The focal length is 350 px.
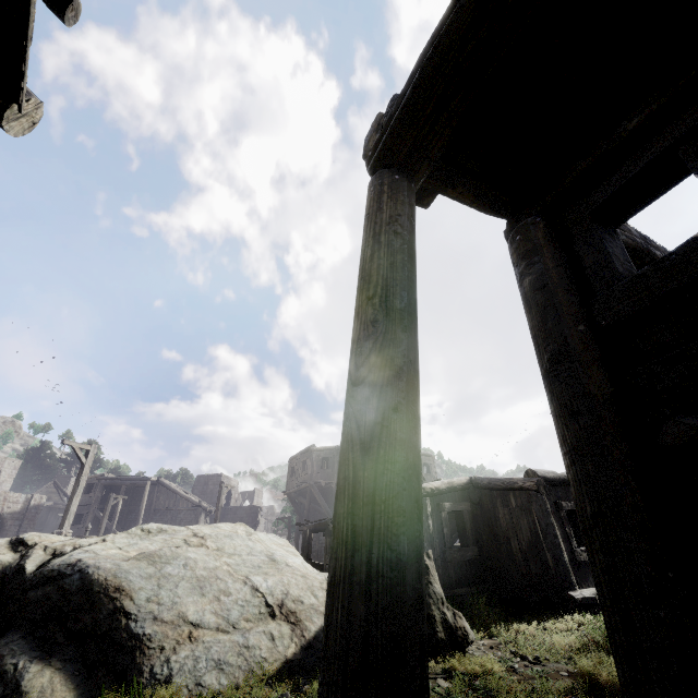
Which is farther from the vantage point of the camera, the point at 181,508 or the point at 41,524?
the point at 41,524

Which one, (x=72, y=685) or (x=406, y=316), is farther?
(x=72, y=685)

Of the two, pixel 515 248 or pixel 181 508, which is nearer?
pixel 515 248

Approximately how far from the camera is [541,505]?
945 cm

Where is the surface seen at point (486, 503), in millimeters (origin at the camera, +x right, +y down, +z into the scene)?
(4339, 4854, 10977)

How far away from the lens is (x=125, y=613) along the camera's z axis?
460cm

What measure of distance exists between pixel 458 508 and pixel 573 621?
3.67 m

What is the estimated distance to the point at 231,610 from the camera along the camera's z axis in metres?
5.42

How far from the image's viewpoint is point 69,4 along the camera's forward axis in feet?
9.70

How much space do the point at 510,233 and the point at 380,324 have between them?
9.35ft

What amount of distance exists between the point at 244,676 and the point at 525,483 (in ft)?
27.3

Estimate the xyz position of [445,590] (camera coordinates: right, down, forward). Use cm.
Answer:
(254, 635, 917)

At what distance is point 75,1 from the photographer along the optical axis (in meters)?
3.00

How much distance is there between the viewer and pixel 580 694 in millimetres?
3895

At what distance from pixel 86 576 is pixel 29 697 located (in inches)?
46.7

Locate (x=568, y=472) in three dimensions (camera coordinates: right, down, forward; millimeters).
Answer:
(1735, 977, 2756)

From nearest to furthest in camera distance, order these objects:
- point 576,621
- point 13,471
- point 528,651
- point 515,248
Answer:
point 515,248 < point 528,651 < point 576,621 < point 13,471

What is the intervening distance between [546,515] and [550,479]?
1.13 meters

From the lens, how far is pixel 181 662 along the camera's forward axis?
14.5 feet

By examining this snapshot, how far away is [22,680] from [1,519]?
4233 cm

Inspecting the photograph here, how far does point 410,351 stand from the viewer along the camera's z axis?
83.9 inches

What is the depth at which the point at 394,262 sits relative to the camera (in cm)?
242

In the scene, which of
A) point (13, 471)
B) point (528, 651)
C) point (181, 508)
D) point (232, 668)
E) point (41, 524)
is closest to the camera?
point (232, 668)
